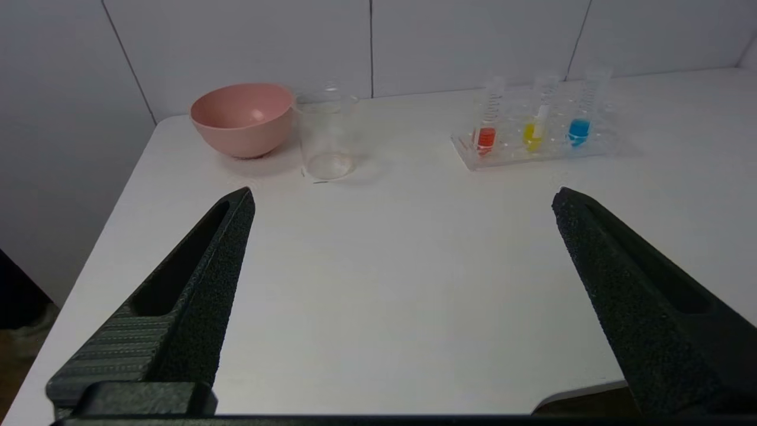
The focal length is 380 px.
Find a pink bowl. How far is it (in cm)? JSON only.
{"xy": [240, 114], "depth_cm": 60.8}
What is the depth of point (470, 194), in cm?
50.0
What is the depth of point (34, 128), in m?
0.667
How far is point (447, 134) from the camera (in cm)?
60.1
